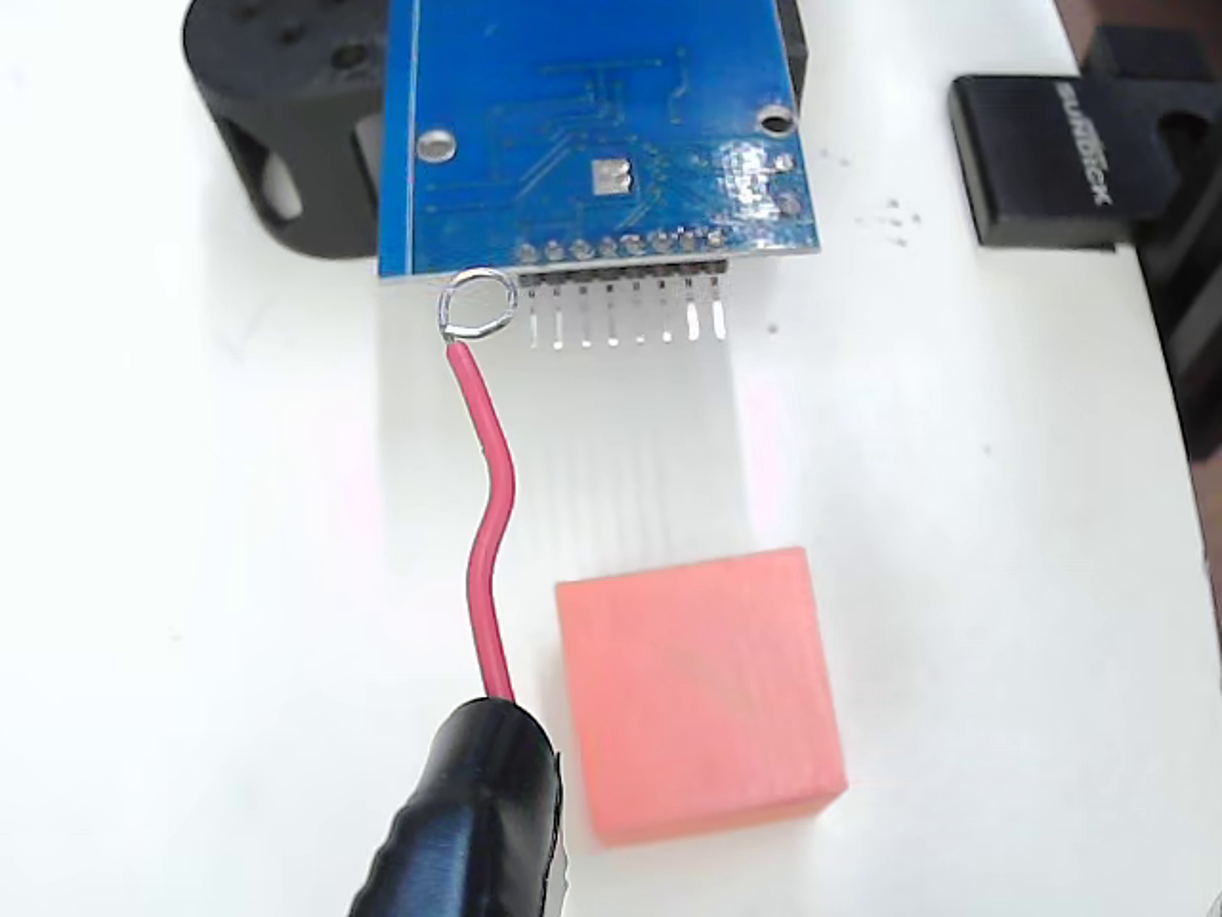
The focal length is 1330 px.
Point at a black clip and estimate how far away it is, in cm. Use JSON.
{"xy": [1051, 161], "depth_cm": 34.0}
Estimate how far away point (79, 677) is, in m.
0.305
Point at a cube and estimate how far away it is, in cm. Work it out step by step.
Position in the image: (697, 690)
Edges: (574, 719), (828, 674)
Size in pixels = √((828 − 574)² + (719 − 674)²) = 258 px
True size ≈ 5.1 cm
Depth = focal length × true size ÷ size in pixels = 1330 × 5.1 ÷ 258 = 26.3 cm
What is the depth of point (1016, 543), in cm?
31.6
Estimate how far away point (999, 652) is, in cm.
30.6
